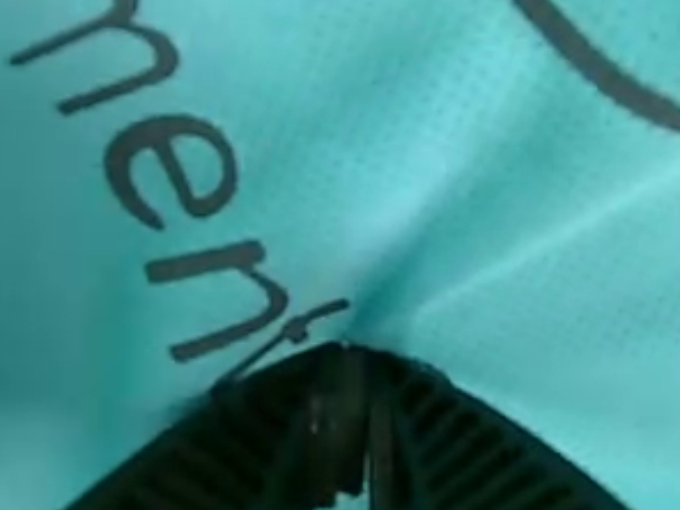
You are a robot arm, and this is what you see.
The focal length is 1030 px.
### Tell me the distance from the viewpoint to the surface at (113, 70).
It's roughly 0.104 metres from the lens.

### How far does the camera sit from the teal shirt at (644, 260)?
Maybe 0.118 metres.

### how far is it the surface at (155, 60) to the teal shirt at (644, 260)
roughly 0.059 metres

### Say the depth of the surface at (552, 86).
0.106 metres from the camera.

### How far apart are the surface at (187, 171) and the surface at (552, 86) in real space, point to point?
About 0.040 metres, straight-line.

